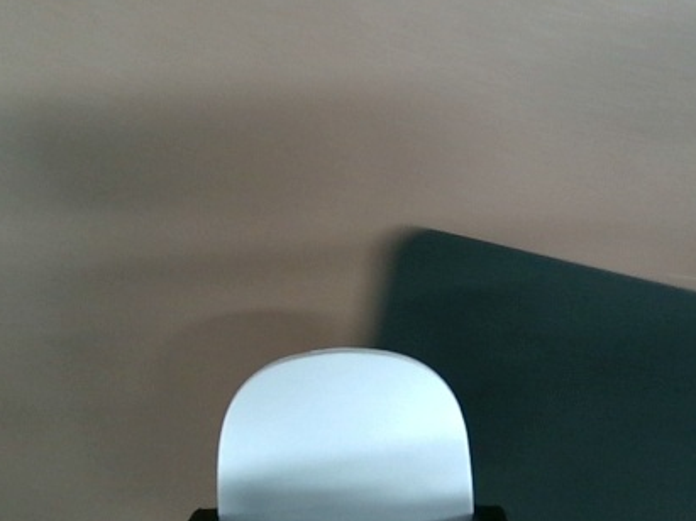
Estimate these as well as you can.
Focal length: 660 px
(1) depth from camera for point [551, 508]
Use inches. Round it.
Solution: Depth: 9 in.
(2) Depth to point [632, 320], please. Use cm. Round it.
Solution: Around 20 cm.
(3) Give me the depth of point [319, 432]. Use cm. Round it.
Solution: It's 15 cm away.
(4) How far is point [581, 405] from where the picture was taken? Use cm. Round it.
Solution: I'd estimate 21 cm.
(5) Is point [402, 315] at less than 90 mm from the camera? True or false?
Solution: False.
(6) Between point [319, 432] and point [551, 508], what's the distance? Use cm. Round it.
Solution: roughly 12 cm
